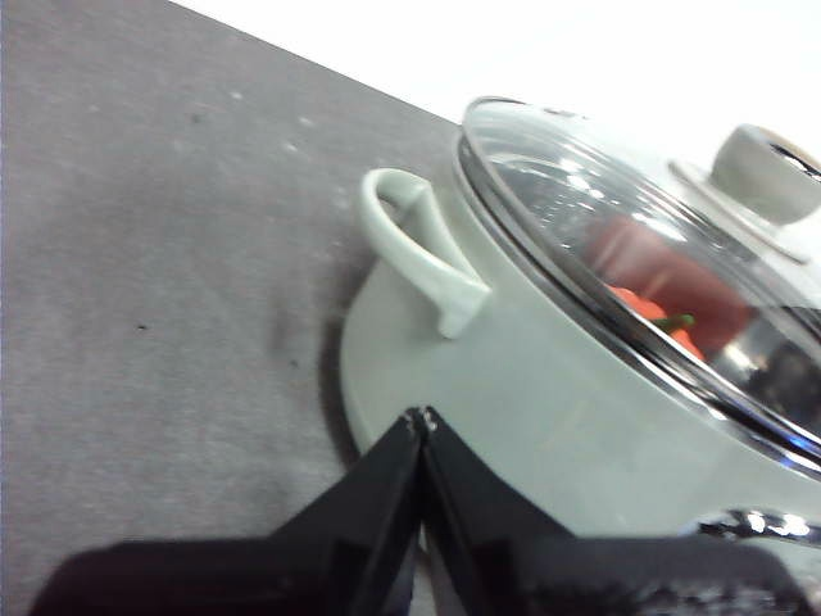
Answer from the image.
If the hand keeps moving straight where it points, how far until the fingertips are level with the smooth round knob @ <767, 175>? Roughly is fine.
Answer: 0.11 meters more.
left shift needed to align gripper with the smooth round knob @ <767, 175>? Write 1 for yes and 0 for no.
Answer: 0
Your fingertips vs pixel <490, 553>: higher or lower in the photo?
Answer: The fingertips are higher in the photo.
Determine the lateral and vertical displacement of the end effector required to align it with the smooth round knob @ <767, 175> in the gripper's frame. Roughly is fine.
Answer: You'd move 0.13 meters to the right and 0.04 meters up.
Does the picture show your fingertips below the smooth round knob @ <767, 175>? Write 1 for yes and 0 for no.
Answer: 1.
